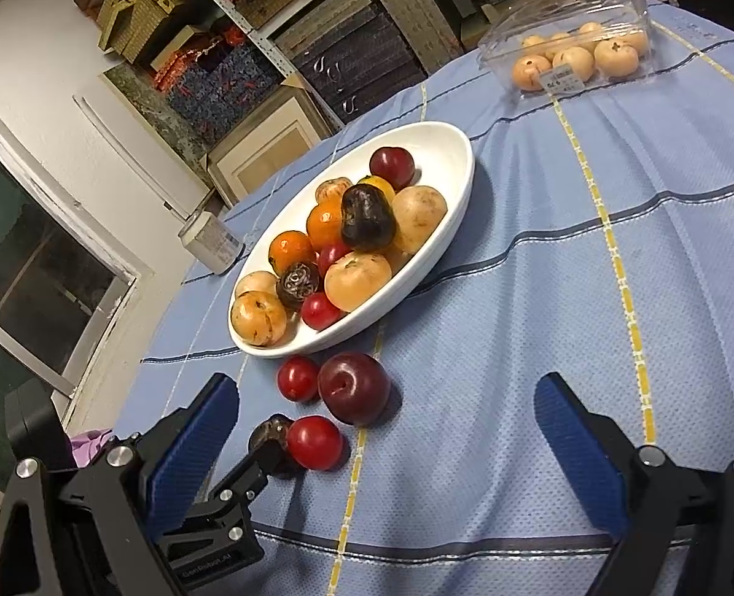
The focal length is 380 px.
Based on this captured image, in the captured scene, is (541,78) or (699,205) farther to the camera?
(541,78)

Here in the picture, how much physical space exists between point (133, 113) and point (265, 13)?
0.778 meters

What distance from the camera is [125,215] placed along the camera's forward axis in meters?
1.303

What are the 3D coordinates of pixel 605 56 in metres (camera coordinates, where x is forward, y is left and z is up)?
(0.228, -0.206, 0.207)

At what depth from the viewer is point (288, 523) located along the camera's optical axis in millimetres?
198

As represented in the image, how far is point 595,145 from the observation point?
216mm

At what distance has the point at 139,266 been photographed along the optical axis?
1.347m

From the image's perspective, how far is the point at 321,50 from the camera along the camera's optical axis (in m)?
1.147

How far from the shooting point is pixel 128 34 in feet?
3.708

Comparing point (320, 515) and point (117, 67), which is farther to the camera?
point (117, 67)

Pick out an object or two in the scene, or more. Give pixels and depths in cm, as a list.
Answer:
- white oval plate [453, 214]: 21.4 cm
- dark plum [355, 387]: 18.9 cm
- dark chestnut-like fruit [270, 431]: 22.5 cm
- can [210, 242]: 50.8 cm

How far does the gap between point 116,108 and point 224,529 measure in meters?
1.786

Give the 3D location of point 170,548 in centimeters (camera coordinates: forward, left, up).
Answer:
(12.9, 9.2, -11.7)

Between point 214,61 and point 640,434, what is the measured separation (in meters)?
1.865

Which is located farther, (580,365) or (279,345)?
(279,345)

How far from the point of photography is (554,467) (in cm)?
13.2

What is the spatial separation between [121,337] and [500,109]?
146.7cm

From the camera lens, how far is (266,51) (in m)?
1.162
